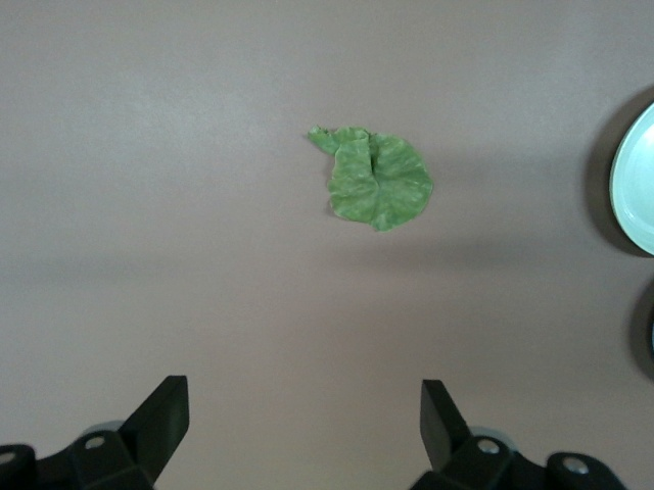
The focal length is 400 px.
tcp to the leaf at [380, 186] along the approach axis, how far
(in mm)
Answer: 280 mm.
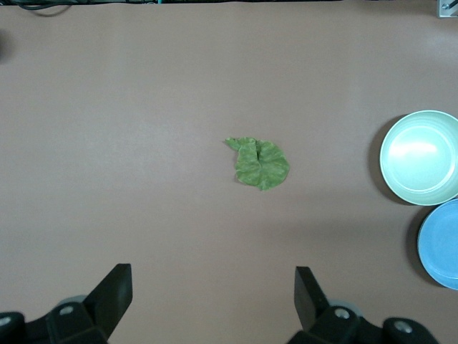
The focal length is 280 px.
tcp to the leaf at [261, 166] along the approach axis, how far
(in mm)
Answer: 432 mm.
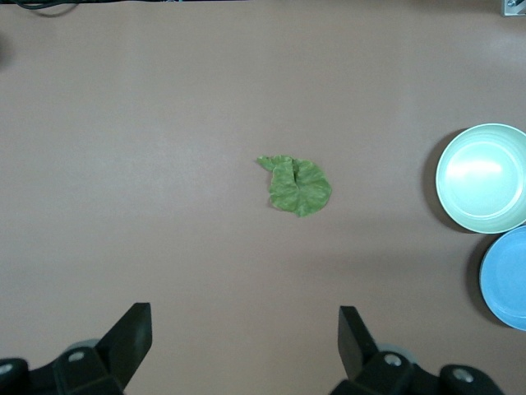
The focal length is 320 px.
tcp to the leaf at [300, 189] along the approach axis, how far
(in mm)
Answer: 429 mm.
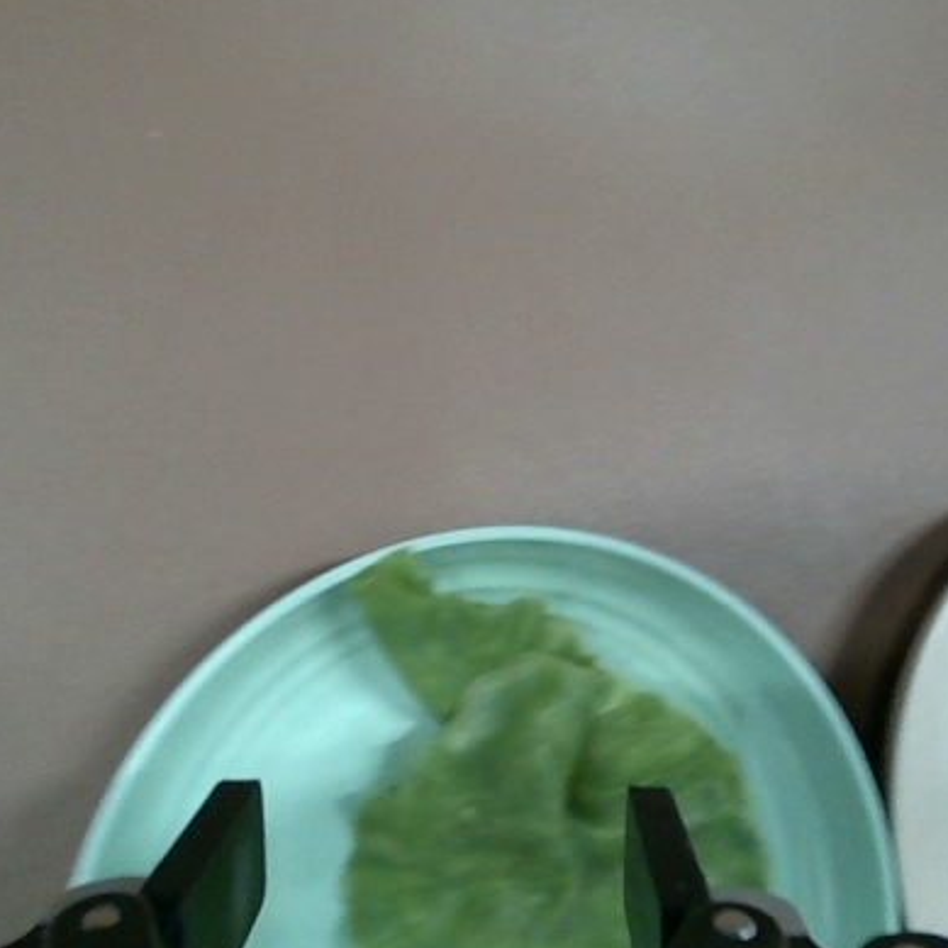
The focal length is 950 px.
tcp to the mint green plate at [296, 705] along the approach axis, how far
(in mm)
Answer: 58 mm.
